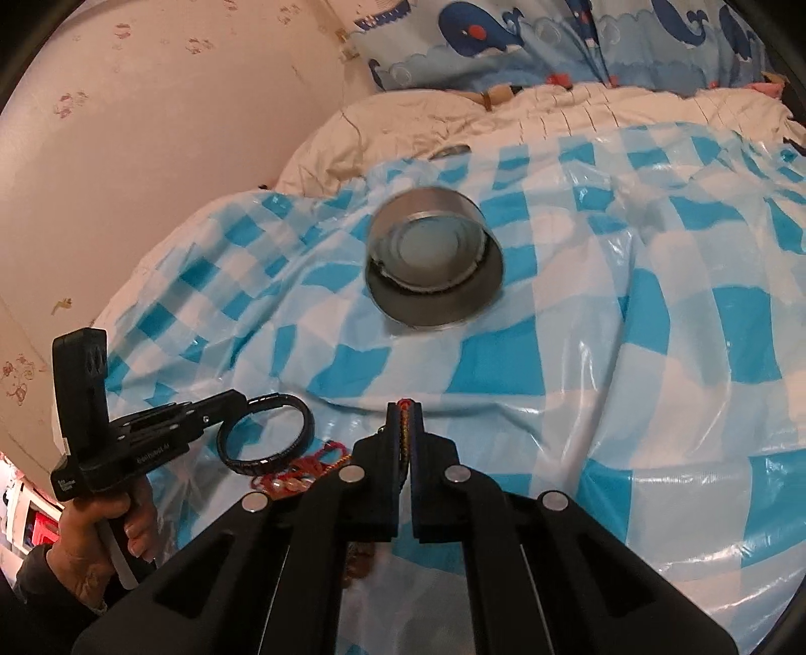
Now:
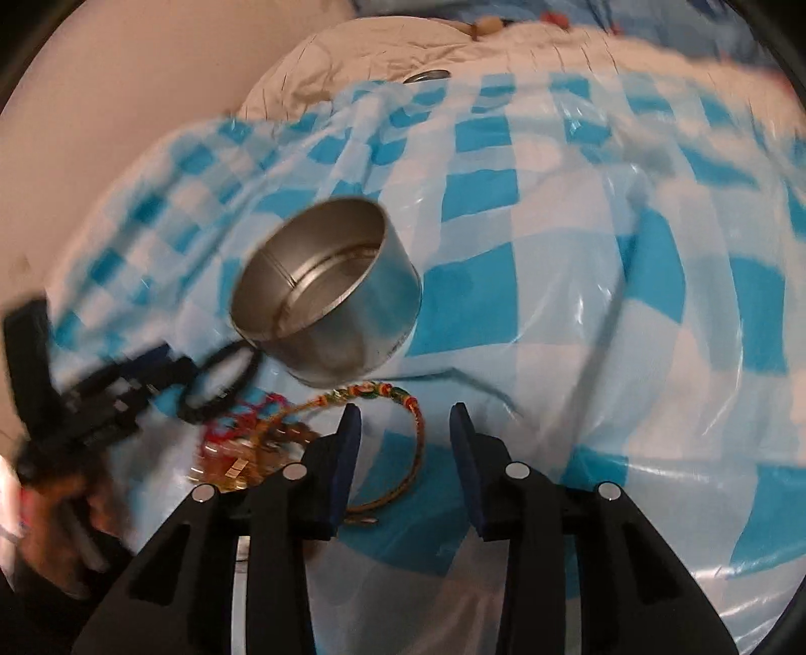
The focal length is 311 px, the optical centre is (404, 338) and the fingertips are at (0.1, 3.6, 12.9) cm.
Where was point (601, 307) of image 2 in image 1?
[606, 357]
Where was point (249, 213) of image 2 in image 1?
[299, 285]
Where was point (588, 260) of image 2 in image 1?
[595, 319]
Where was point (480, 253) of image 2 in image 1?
[510, 326]
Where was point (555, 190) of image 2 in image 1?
[567, 260]
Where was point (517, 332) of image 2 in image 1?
[541, 381]
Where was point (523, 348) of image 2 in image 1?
[548, 394]
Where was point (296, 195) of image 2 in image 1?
[344, 270]
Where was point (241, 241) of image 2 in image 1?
[294, 309]
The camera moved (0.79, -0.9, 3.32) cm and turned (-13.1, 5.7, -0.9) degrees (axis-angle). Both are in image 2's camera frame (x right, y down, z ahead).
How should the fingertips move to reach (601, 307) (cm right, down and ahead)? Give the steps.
In image 1: (606, 357)
Lens distortion: too large to triangulate
Depth ~ 11.4 cm
Right of the camera ~ 8.5 cm
Down from the camera ~ -1.3 cm
Offset = (right, down, depth) - fingertips = (8.5, -1.3, 11.4) - (0.1, 3.6, 12.9) = (8.4, -4.9, -1.5) cm
Between the fingers? no
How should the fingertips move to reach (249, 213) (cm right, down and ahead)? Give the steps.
In image 1: (299, 285)
Lens distortion: too large to triangulate
Depth ~ 26.7 cm
Right of the camera ~ -15.7 cm
Down from the camera ~ -12.6 cm
Offset = (right, down, depth) - fingertips = (-15.7, -12.6, 26.7) - (0.1, 3.6, 12.9) = (-15.8, -16.2, 13.8) cm
Between the fingers? no
